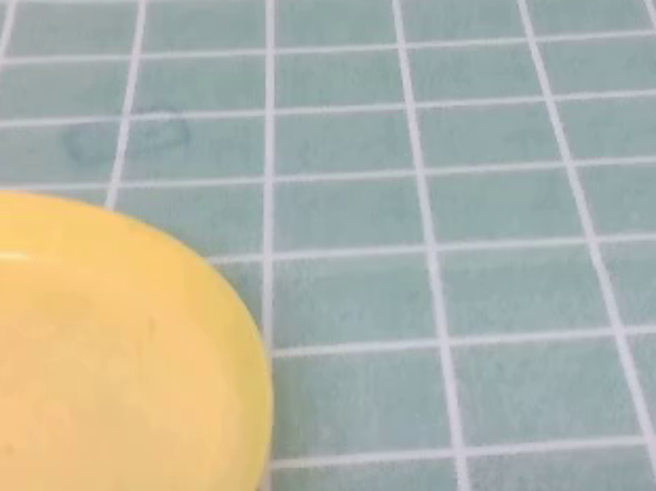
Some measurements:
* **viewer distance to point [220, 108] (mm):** 441
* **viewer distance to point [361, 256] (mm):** 377
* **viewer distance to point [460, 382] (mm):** 335
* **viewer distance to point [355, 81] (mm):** 451
